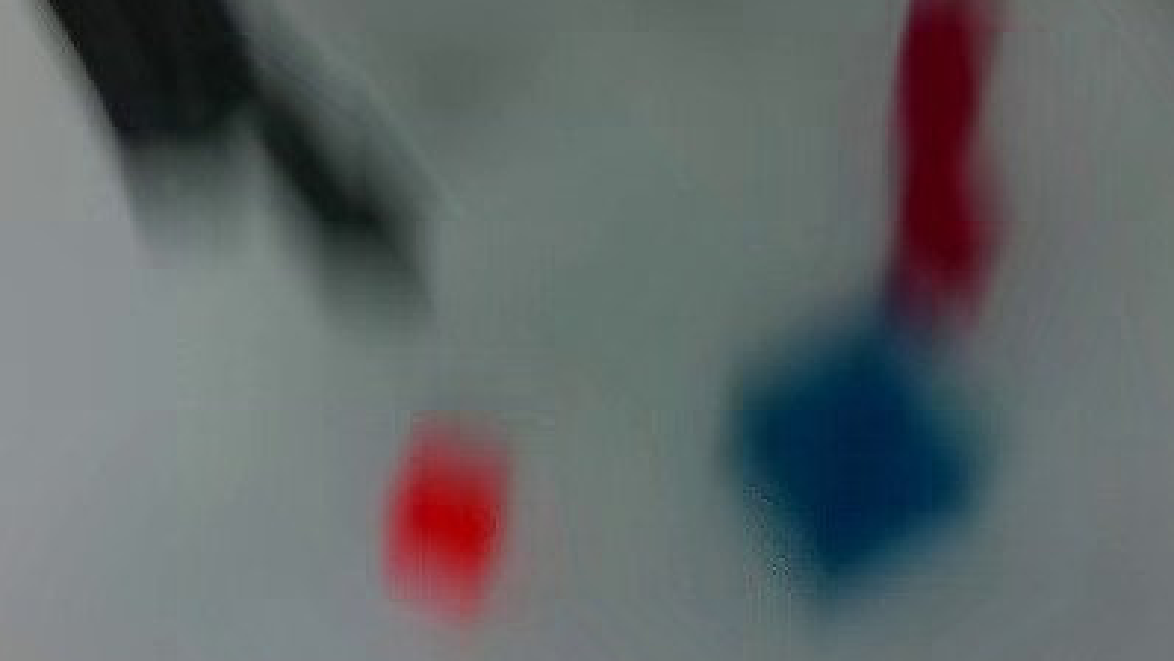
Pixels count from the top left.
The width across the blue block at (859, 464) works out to 4 cm.
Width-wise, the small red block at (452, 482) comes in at 2 cm.
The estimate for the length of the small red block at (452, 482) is 3 cm.
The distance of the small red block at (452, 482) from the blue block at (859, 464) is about 7 cm.
